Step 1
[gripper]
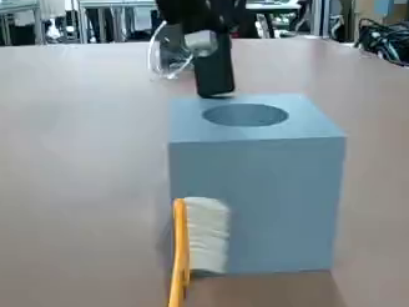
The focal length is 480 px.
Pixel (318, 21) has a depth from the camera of 55 inches.
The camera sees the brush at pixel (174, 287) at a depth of 6 inches.
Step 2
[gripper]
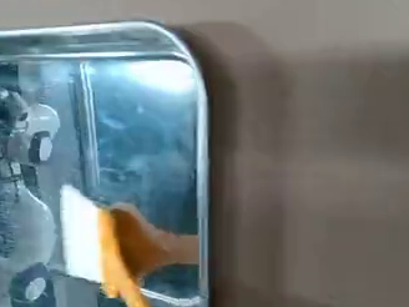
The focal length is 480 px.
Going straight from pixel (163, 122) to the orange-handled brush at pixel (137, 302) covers 3 inches.
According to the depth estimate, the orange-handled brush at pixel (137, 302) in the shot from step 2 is 7 inches from the camera.
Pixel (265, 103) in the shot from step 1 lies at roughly 12 inches from the camera.
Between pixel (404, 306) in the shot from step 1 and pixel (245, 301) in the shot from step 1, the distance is 3 inches.
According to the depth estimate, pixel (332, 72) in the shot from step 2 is 6 inches from the camera.
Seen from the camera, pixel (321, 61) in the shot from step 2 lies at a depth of 6 inches.
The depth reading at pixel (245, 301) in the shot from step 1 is 9 inches.
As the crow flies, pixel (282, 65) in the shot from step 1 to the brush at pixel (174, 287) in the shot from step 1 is 32 inches.
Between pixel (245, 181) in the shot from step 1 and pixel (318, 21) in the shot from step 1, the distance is 49 inches.
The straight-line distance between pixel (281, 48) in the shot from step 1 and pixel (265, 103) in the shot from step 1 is 36 inches.
